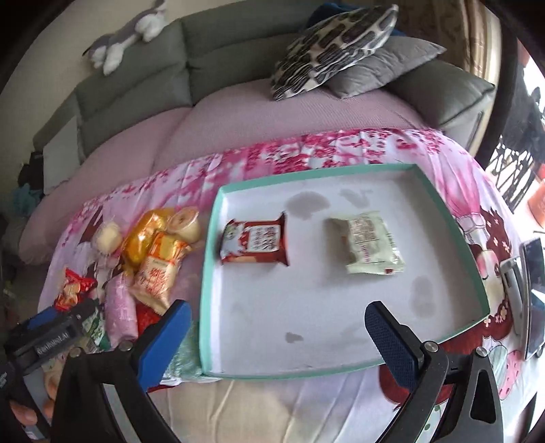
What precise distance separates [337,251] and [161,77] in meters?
1.065

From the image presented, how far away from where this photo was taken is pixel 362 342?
16.7 centimetres

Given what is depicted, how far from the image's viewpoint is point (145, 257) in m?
0.217

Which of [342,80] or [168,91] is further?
[168,91]

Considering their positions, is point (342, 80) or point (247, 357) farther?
point (342, 80)

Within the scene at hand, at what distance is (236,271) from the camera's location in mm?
230

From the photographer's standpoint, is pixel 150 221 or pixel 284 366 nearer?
pixel 284 366

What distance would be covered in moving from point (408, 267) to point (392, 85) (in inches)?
22.65

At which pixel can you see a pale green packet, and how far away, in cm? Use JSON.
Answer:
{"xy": [369, 245], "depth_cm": 19.7}

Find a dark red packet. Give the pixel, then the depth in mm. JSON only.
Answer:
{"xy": [255, 240], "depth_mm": 219}

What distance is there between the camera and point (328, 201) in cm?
26.4

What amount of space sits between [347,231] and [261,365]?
0.162 meters

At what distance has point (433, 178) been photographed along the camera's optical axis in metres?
0.257

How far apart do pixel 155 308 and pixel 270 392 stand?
6.15 inches

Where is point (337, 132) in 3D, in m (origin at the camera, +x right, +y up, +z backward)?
(0.119, 0.210, -0.358)

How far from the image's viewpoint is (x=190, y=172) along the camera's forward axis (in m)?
0.362

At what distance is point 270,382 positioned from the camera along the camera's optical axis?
0.163 meters

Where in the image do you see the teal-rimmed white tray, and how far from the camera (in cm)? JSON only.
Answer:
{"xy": [207, 272], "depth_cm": 20.8}

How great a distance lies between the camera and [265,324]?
0.193 meters

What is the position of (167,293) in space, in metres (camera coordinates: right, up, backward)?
(-0.122, -0.060, -0.208)
